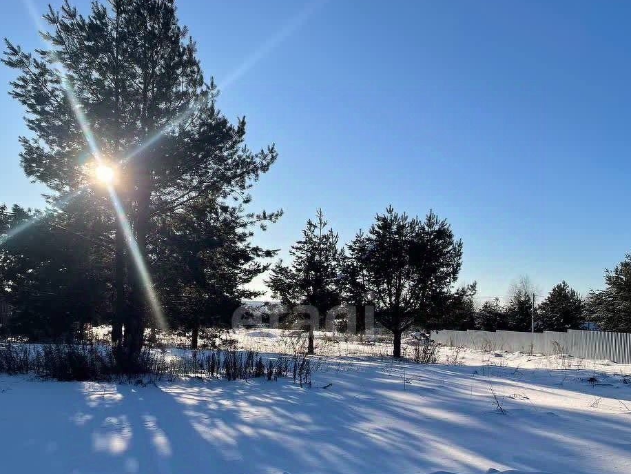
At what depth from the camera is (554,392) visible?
401 inches

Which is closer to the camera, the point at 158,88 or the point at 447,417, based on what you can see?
the point at 447,417

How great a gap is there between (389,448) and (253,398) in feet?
11.9

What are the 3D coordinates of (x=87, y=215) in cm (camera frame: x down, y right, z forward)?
(-63, -679, 1533)

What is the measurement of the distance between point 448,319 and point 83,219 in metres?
15.6

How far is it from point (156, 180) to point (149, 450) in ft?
34.9

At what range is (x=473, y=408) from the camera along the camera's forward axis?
7.36 m

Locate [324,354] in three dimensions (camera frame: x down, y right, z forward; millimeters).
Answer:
(4971, 358, 22094)

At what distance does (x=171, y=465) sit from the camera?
4444 mm

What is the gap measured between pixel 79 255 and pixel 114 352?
22.1 feet

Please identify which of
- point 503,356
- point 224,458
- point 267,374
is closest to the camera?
point 224,458

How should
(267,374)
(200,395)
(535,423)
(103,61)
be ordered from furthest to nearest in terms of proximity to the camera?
(103,61)
(267,374)
(200,395)
(535,423)

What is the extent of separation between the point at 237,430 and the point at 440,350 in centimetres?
2572

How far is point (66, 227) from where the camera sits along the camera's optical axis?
14.3 meters

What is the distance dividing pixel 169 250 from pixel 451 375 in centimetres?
813

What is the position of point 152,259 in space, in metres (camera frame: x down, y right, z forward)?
(0.63, -4.62, 14.65)

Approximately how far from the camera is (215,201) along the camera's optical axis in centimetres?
1659

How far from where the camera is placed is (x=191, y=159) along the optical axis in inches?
564

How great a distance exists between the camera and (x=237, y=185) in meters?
15.7

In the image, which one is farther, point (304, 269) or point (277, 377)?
point (304, 269)

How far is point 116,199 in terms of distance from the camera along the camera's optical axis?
1455 cm

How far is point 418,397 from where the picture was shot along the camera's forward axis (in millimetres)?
8610

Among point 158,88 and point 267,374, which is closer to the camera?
point 267,374
